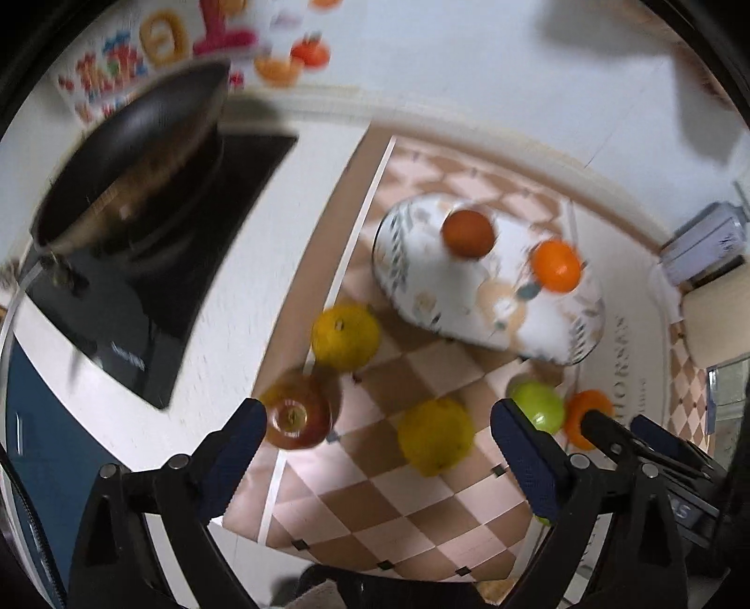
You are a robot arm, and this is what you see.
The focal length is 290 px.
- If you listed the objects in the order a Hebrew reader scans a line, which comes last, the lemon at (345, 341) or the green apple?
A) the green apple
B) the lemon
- B) the lemon
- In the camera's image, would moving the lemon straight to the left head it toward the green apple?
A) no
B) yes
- A) no
